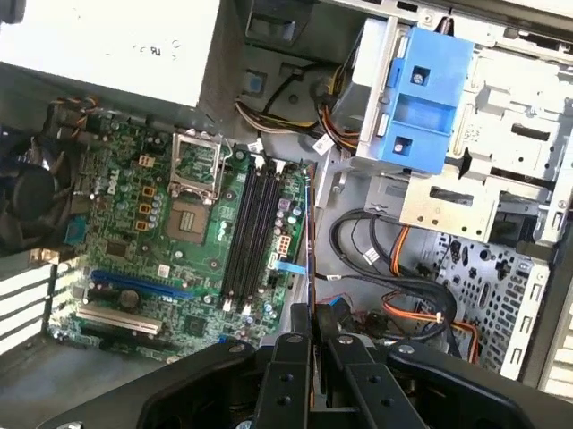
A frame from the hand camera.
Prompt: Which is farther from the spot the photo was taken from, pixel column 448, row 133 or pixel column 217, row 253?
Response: Pixel column 217, row 253

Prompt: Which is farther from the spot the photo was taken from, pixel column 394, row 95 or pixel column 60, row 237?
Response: Pixel column 60, row 237

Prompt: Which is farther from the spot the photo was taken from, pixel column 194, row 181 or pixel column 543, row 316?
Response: Pixel column 194, row 181

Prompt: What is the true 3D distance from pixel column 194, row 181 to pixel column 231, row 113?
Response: About 7.9 cm

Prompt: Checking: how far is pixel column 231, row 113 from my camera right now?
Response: About 33.7 cm

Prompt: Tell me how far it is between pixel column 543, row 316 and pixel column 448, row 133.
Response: About 13.3 cm

